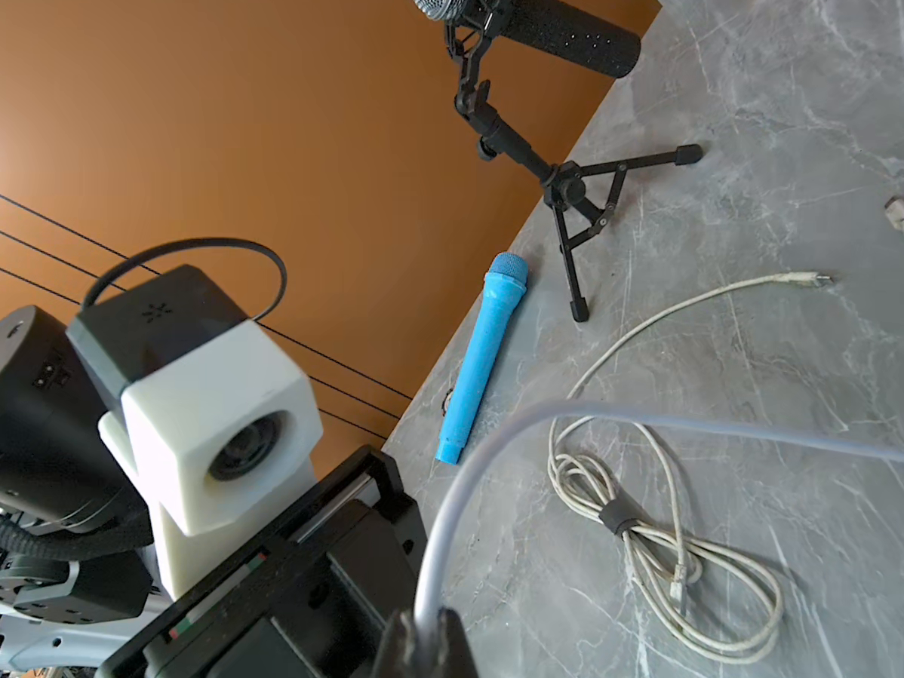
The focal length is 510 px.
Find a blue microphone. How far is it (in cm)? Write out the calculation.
Position in the image: (503, 291)
Endpoints: (452, 463), (513, 254)
Span in pixels = sqrt((513 - 452)**2 + (463 - 254)**2) = 218 px
Actual span ~ 23.0 cm
Depth = focal length * actual span / span in pixels = 510 * 23.0 / 218 = 53.8 cm
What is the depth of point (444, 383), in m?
0.662
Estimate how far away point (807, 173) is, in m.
0.368
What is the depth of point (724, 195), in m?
0.422
